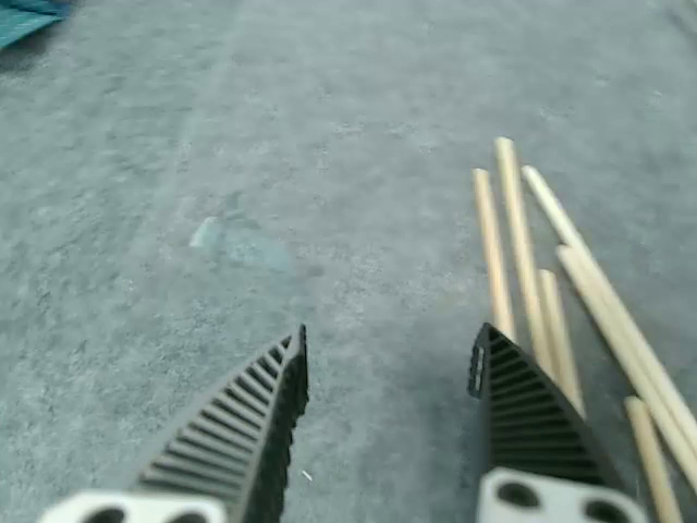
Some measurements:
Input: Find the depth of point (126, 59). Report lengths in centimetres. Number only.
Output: 31.7
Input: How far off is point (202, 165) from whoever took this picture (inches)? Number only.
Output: 10.3
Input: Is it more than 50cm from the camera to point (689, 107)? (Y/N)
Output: N
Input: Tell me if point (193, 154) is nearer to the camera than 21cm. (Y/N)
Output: N
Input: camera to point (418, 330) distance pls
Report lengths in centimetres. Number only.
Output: 19.8
